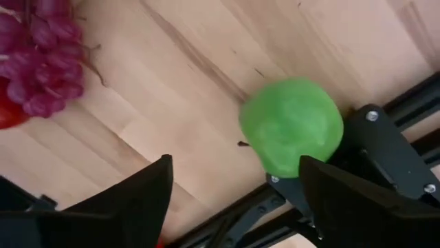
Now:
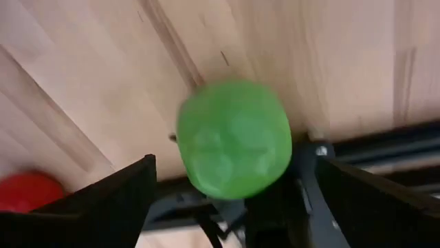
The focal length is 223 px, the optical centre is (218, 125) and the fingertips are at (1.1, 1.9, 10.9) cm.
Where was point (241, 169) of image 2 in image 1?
[302, 143]
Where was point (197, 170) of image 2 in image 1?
[270, 155]
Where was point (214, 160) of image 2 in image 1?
[280, 144]
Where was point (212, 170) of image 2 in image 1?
[281, 152]
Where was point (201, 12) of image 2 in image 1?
[231, 46]
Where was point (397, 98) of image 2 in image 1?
[420, 45]
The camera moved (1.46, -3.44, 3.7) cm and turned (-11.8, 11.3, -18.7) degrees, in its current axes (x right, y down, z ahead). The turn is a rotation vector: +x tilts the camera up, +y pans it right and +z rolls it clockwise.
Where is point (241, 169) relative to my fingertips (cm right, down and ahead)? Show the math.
In image 1: (302, 143)
Lens distortion: small
Corrected for the turn = (302, 143) rotated by (11.8, -11.3, 18.7) degrees = (253, 116)
Parallax in y = 116 - 169 = -53 px
Pixels from centre = 116 - 125 = -9 px
Depth = (focal length · move down - pixels from centre · move ahead) / parallax = (223 · (-3.44) - (-9) · 3.7) / (-53) = (-767.12 - (-33.3)) / (-53) = -733.82 / (-53) = 13.8 cm
Right of the camera = (x - centre x) · depth / focal length = (241 - 218) · 13.8 / 223 = 1.4 cm
Down from the camera = (y - centre y) · depth / focal length = (169 - 125) · 13.8 / 223 = 2.7 cm
Offset = (right, down, depth) - fingertips = (1.4, 2.7, 13.8) - (1.1, 1.9, 10.9) = (0.3, 0.8, 2.9) cm
Between the fingers? no
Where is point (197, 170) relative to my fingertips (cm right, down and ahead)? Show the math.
In image 1: (270, 155)
Lens distortion: small
Corrected for the turn = (270, 155) rotated by (11.8, -11.3, 18.7) degrees = (221, 117)
Parallax in y = 117 - 170 = -53 px
Pixels from centre = 117 - 125 = -8 px
Depth = (focal length · move down - pixels from centre · move ahead) / parallax = (223 · (-3.44) - (-8) · 3.7) / (-53) = (-767.12 - (-29.6)) / (-53) = -737.52 / (-53) = 13.9 cm
Right of the camera = (x - centre x) · depth / focal length = (197 - 218) · 13.9 / 223 = -1.3 cm
Down from the camera = (y - centre y) · depth / focal length = (170 - 125) · 13.9 / 223 = 2.8 cm
Offset = (right, down, depth) - fingertips = (-1.3, 2.8, 13.9) - (1.1, 1.9, 10.9) = (-2.4, 0.9, 3.0) cm
Between the fingers? no
